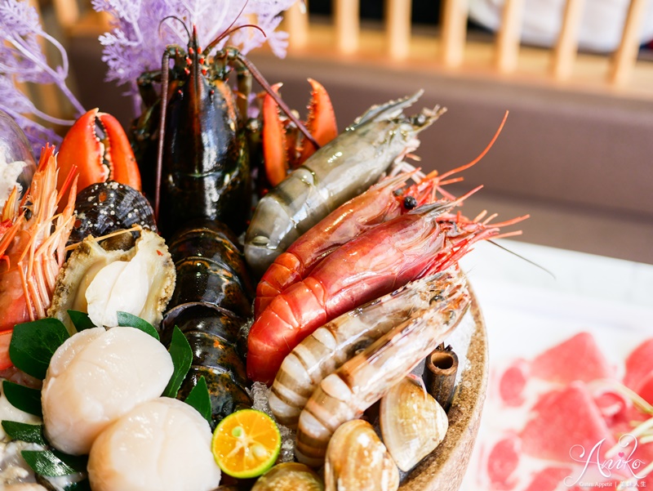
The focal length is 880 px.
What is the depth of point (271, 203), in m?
0.489
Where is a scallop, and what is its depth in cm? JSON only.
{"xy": [99, 383], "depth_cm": 38.7}
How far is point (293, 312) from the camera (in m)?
0.434
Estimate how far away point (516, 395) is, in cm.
53.7
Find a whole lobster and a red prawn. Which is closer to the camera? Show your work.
Whole lobster: pixel (199, 135), depth ≈ 49.1 cm
Red prawn: pixel (360, 278), depth ≈ 44.5 cm
Comparison: 44.5 < 49.1
Answer: red prawn
